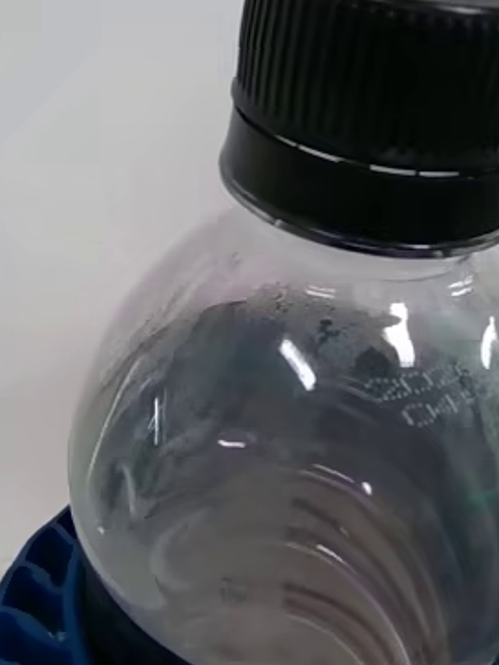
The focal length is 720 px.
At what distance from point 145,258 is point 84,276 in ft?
0.132

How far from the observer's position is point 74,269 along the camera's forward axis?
0.460 m

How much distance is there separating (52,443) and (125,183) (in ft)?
0.612

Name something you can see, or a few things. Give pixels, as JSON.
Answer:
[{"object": "bottle", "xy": [333, 464]}]

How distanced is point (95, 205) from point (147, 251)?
0.151 ft

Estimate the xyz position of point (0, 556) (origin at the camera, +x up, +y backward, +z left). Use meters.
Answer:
(-0.157, -0.529, 0.174)

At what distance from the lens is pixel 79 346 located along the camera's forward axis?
48.4 cm

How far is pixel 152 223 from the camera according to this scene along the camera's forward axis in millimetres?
469

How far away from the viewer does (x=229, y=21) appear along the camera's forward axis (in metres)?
0.432

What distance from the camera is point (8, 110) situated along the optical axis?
1.322 ft

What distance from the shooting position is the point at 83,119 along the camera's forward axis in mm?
422

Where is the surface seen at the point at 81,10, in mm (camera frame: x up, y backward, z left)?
(180, -395, 94)

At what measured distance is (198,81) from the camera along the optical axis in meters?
0.440

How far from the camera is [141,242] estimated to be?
471mm
